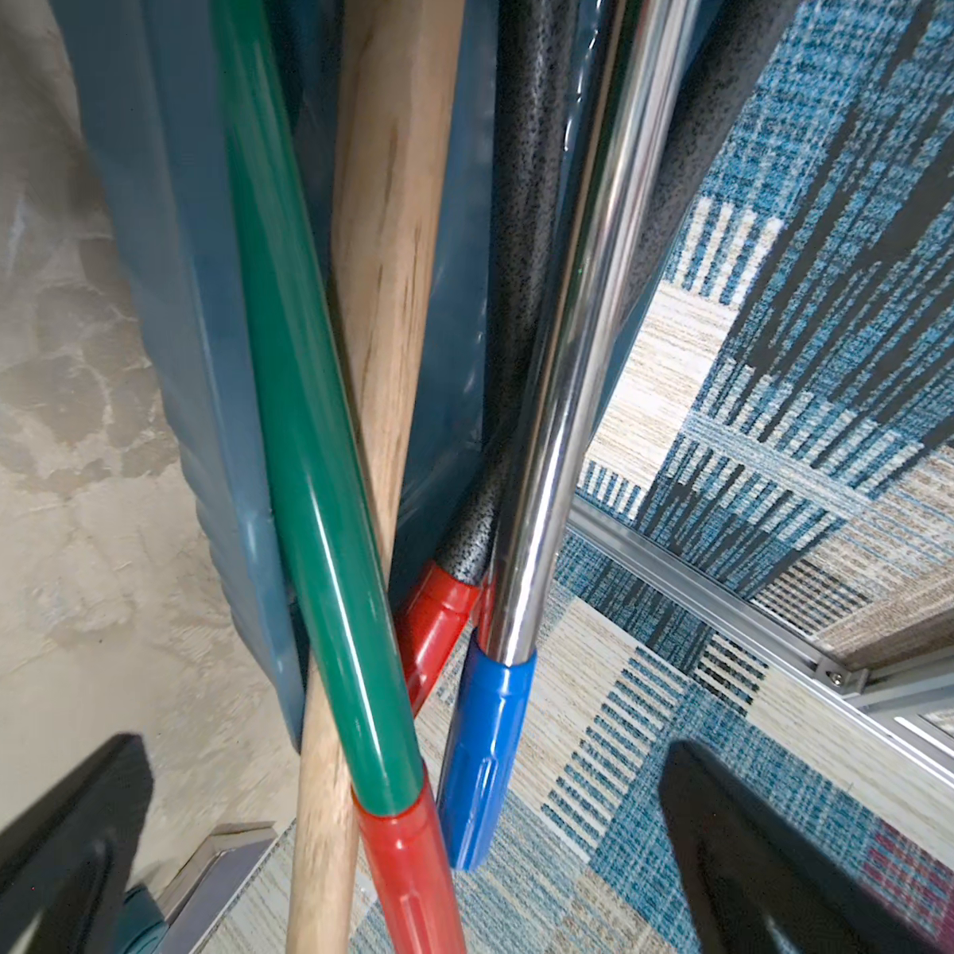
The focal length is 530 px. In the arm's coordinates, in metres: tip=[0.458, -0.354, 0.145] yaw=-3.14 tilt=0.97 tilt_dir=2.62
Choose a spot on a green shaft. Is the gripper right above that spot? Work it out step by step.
Green shaft: at (305, 412)
Spot straight below the gripper: (47, 425)
Error right in the picture ≈ 0.030 m
Error up in the picture ≈ 0.028 m
Picture right, in the arm's axes = (cos(yaw), sin(yaw)) = (cos(-3.14), sin(-3.14)) = (-1.000, -0.002)
Picture up, in the arm's axes = (-sin(yaw), cos(yaw)) = (0.002, -1.000)
Move = error right * picture right + error up * picture up = 0.030 * (-1.000, -0.002) + 0.028 * (0.002, -1.000) = (-0.030, -0.028) m
Goal = tip + move = (0.458, -0.354) + (-0.030, -0.028) = (0.428, -0.382) m
Distance to move = sqrt((-0.030)^2 + (-0.028)^2) = 0.041 m
Lined up (within 0.02 m)? 0.041 >= 0.02, so no
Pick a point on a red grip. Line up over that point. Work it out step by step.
Red grip: at (406, 849)
Spot straight below the gripper: (47, 425)
Error right in the picture ≈ -0.004 m
Error up in the picture ≈ -0.089 m
Picture right, in the arm's axes = (cos(yaw), sin(yaw)) = (cos(-3.14), sin(-3.14)) = (-1.000, -0.002)
Picture up, in the arm's axes = (-sin(yaw), cos(yaw)) = (0.002, -1.000)
Move = error right * picture right + error up * picture up = -0.004 * (-1.000, -0.002) + (-0.089) * (0.002, -1.000) = (0.004, 0.089) m
Goal = tip + move = (0.458, -0.354) + (0.004, 0.089) = (0.462, -0.265) m
Distance to move = sqrt(0.004^2 + 0.089^2) = 0.089 m
Lined up to begin with (within 0.02 m)? 0.089 >= 0.02, so no
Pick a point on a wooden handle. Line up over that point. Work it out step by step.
Wooden handle: at (401, 44)
Spot straight below the gripper: (47, 425)
Error right in the picture ≈ 0.094 m
Error up in the picture ≈ 0.068 m
Picture right, in the arm's axes = (cos(yaw), sin(yaw)) = (cos(-3.14), sin(-3.14)) = (-1.000, -0.002)
Picture up, in the arm's axes = (-sin(yaw), cos(yaw)) = (0.002, -1.000)
Move = error right * picture right + error up * picture up = 0.094 * (-1.000, -0.002) + 0.068 * (0.002, -1.000) = (-0.094, -0.068) m
Goal = tip + move = (0.458, -0.354) + (-0.094, -0.068) = (0.364, -0.422) m
Distance to move = sqrt((-0.094)^2 + (-0.068)^2) = 0.116 m
Lined up to begin with (within 0.02 m)? 0.116 >= 0.02, so no
